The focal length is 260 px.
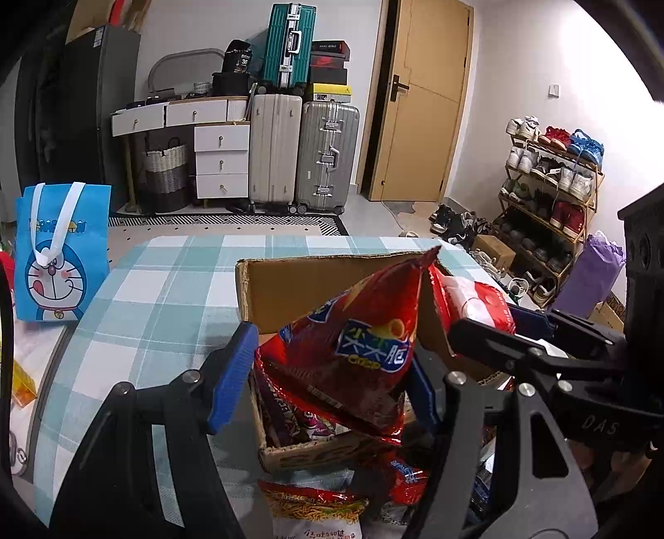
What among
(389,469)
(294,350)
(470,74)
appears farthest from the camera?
(470,74)

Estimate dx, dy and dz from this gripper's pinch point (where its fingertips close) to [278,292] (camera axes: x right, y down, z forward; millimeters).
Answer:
(-60, 7, 198)

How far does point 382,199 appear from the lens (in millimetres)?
2951

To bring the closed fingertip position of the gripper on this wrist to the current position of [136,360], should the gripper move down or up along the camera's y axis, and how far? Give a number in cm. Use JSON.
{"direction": "down", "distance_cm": 11.9}

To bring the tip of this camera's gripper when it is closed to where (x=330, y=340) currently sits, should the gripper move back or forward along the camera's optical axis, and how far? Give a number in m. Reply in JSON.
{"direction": "back", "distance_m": 0.029}

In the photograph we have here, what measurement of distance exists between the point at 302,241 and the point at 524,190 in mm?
2215

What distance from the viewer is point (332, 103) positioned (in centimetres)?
189.7

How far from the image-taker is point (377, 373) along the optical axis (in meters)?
0.092

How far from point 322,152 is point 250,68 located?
43.91 inches

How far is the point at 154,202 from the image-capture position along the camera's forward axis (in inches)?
80.07

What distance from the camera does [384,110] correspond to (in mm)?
2366

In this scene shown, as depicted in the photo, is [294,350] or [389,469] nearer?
[294,350]

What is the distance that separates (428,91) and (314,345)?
3.227m

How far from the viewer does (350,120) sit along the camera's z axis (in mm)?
1966

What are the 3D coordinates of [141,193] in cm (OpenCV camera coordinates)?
(-193.6, -71.0, 213.0)

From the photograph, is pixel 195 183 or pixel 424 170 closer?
pixel 195 183

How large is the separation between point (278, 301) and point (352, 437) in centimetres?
22.0

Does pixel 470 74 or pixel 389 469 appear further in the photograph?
pixel 470 74

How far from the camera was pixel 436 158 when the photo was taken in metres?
2.839

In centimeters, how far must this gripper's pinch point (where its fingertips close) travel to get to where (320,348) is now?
2.7

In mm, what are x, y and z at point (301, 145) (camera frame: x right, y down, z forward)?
(-207, -999, 2063)

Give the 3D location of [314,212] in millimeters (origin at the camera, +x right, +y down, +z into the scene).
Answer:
(-95, -457, 2383)

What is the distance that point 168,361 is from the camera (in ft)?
1.016

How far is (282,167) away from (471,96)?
268.1 centimetres

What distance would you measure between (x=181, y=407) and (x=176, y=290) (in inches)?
17.76

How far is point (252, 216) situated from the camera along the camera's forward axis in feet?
7.154

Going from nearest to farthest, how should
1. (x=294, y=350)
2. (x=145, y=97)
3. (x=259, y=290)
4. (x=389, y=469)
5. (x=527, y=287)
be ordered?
(x=294, y=350)
(x=389, y=469)
(x=259, y=290)
(x=527, y=287)
(x=145, y=97)
